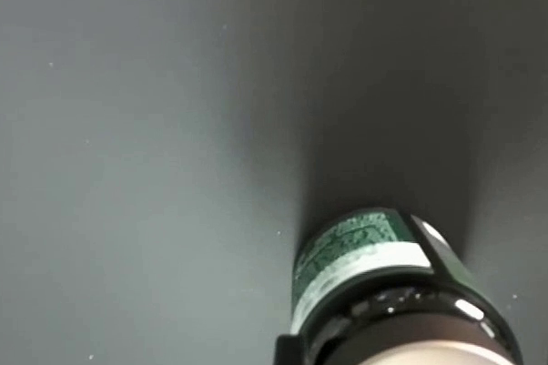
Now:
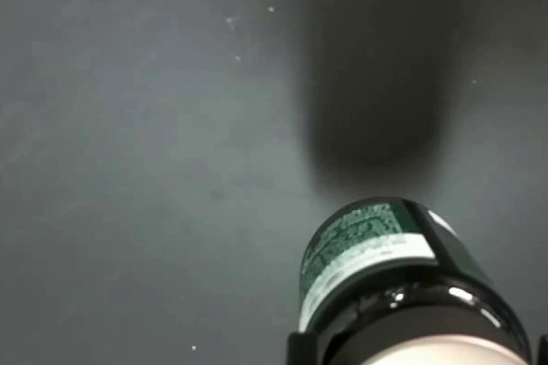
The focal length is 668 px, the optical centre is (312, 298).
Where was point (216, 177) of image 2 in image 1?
out of view
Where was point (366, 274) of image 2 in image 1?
moved
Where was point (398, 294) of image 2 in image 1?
moved
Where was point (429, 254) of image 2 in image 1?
moved
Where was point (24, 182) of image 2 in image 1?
out of view
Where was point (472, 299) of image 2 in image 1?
moved
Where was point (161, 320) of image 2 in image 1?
out of view
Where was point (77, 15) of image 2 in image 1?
out of view
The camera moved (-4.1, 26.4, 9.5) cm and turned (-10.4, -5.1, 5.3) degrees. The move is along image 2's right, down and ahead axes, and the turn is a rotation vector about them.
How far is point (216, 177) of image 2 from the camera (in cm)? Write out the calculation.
Match in image 1: out of view, so can't triangulate
Depth: about 31.8 cm
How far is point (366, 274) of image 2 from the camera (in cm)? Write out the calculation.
Match in image 1: it moved, so can't triangulate
Depth: about 17.6 cm
